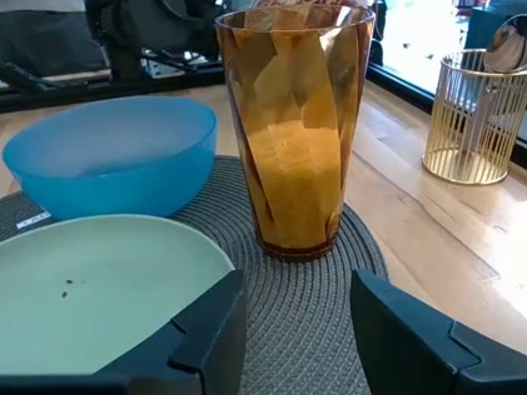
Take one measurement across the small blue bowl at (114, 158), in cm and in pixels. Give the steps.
Physical span ≈ 16.7 cm
Edges: (4, 160), (213, 154)
Apparent span = √((213 − 4)² + (160 − 154)²) = 209 px
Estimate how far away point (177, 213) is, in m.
0.361
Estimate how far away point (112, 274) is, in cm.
28.8
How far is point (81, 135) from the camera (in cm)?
41.7
